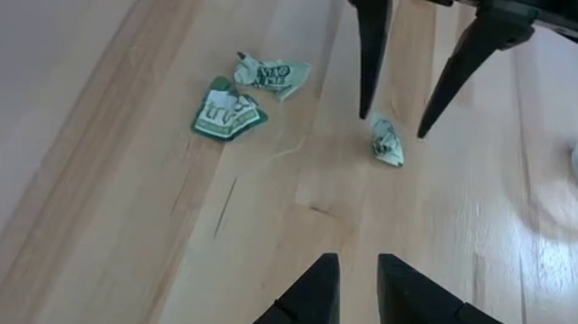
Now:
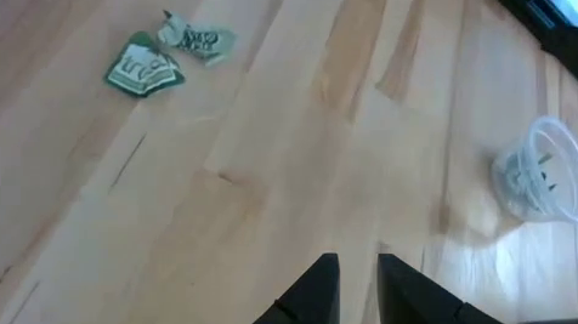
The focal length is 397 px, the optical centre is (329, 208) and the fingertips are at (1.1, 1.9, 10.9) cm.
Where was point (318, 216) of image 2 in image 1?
[410, 235]
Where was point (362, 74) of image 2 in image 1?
[427, 84]
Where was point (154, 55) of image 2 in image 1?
[235, 97]
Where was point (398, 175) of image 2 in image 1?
[478, 181]
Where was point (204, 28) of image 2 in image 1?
[276, 63]
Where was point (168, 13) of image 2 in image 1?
[242, 55]
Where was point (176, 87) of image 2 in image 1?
[260, 125]
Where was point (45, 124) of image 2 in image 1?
[147, 181]
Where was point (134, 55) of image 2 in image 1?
[215, 100]
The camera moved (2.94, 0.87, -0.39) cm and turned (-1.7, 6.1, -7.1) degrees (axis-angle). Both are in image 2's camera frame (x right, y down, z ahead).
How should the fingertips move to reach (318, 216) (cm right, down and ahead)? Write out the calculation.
In image 1: (410, 235)
Lens distortion: small
With the camera's turn undone = (410, 235) rotated by (1.7, -6.1, 7.1) degrees = (364, 230)
Parallax in x = 364 − 318 = 46 px
Pixels from centre = 364 − 329 = 35 px
Depth = (focal length × move right − pixels from centre × move ahead) ÷ parallax = (397 × 2.94 − 35 × (-0.39)) ÷ 46 = (1167.18 − (-13.65)) ÷ 46 = 1180.83 ÷ 46 = 25.7 cm
Right of the camera = (x − centre x) × depth ÷ focal length = (318 − 329) × 25.7 ÷ 397 = -0.7 cm
Down from the camera = (y − centre y) × depth ÷ focal length = (216 − 208) × 25.7 ÷ 397 = 0.5 cm
Offset = (right, down, depth) − fingertips = (-0.7, 0.5, 25.7) − (1.1, 1.9, 10.9) = (-1.8, -1.4, 14.8) cm
Between the fingers? no
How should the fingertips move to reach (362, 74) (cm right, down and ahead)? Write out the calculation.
In image 1: (427, 84)
Lens distortion: small
With the camera's turn undone = (427, 84) rotated by (1.7, -6.1, 7.1) degrees = (399, 84)
Parallax in x = 399 − 362 = 37 px
Pixels from centre = 399 − 329 = 70 px
Depth = (focal length × move right − pixels from centre × move ahead) ÷ parallax = (397 × 2.94 − 70 × (-0.39)) ÷ 37 = (1167.18 − (-27.3)) ÷ 37 = 1194.48 ÷ 37 = 32.3 cm
Right of the camera = (x − centre x) × depth ÷ focal length = (362 − 329) × 32.3 ÷ 397 = 2.7 cm
Down from the camera = (y − centre y) × depth ÷ focal length = (74 − 208) × 32.3 ÷ 397 = -10.9 cm
Offset = (right, down, depth) − fingertips = (2.7, -10.9, 32.3) − (1.1, 1.9, 10.9) = (1.6, -12.8, 21.4) cm
Between the fingers? no
